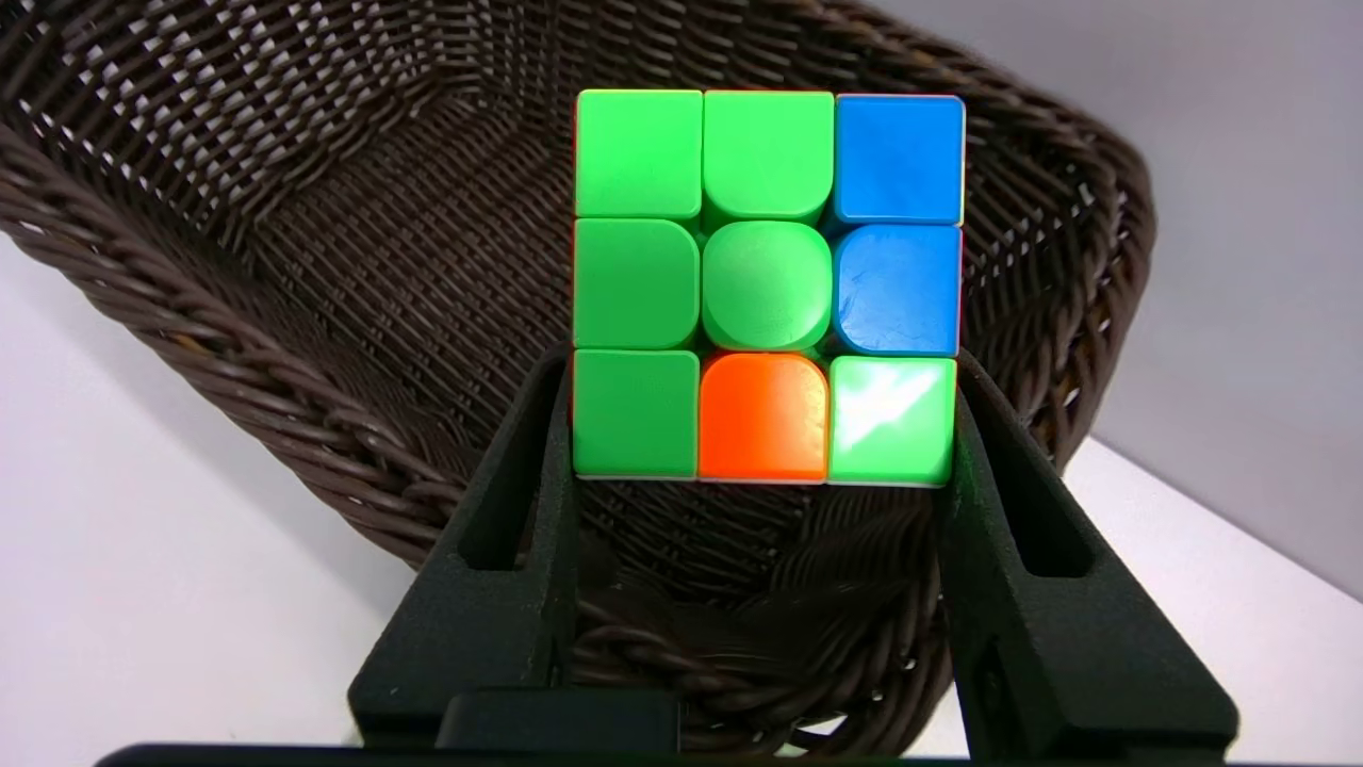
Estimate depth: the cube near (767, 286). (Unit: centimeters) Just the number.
10.9
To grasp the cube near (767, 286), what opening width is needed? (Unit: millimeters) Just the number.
21
